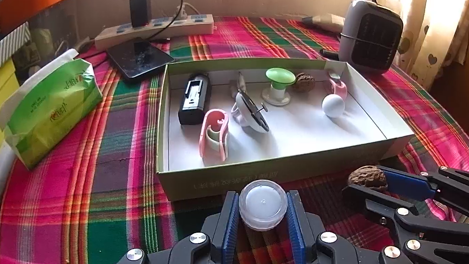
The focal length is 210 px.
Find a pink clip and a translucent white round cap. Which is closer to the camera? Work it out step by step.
Pink clip: pixel (213, 133), depth ~ 17.5 cm
Translucent white round cap: pixel (262, 206), depth ~ 11.2 cm
Compare the depths: 11.2 < 17.5
Answer: translucent white round cap
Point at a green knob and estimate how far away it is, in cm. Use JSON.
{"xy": [279, 81], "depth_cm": 21.3}
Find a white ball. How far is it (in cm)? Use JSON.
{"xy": [332, 105], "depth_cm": 22.2}
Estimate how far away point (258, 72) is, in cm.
24.7
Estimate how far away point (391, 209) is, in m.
0.107
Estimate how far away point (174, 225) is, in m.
0.131
